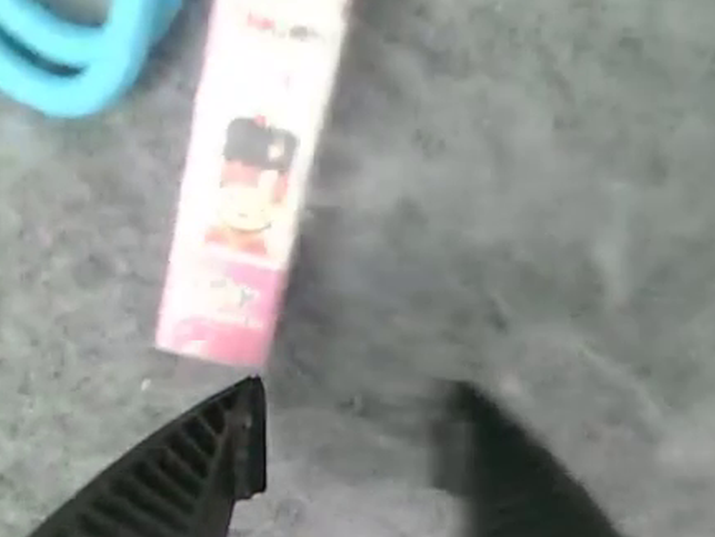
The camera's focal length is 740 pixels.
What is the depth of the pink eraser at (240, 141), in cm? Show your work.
True size ≈ 1.6 cm
Opposite edges: (191, 131), (313, 157)
Size in pixels = √((313 − 191)² + (157 − 131)²) = 125 px
Distance from the camera = focal length × true size / size in pixels = 740 × 1.6 / 125 = 9.5 cm
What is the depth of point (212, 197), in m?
0.101
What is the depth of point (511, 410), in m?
0.129
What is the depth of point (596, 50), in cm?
10.8
